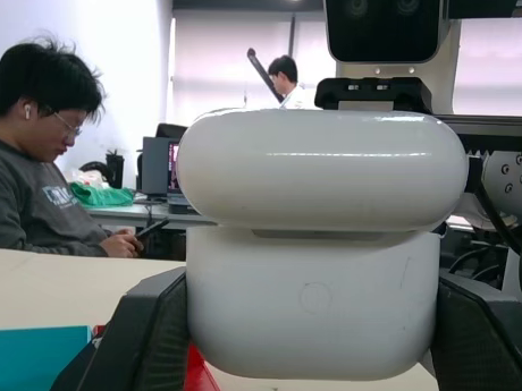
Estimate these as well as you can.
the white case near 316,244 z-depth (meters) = 0.084
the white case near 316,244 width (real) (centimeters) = 2.8
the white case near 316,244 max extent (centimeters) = 4.9
